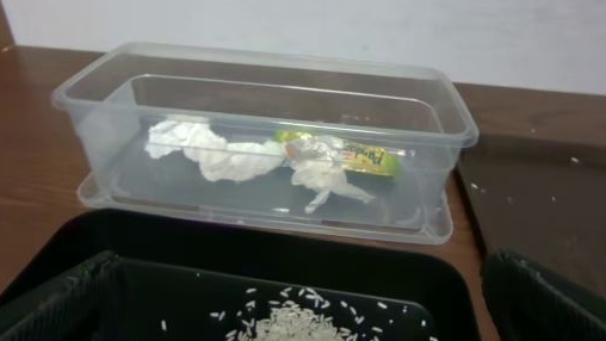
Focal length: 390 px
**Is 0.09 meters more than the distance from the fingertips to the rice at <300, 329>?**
No.

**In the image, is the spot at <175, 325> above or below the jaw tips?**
Below.

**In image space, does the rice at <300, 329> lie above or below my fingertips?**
Below.

